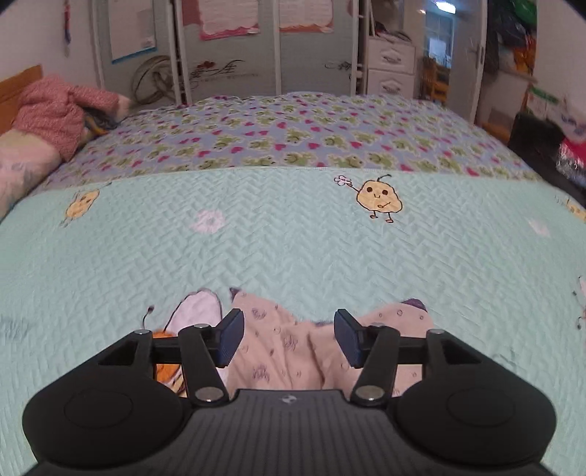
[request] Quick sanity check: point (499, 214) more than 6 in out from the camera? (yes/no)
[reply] Yes
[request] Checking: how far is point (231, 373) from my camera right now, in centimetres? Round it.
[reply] Roughly 21 cm
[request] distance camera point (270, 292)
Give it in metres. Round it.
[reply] Roughly 0.28 m
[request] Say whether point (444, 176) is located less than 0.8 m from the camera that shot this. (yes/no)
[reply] Yes
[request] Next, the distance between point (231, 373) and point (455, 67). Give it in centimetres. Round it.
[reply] Roughly 293 cm
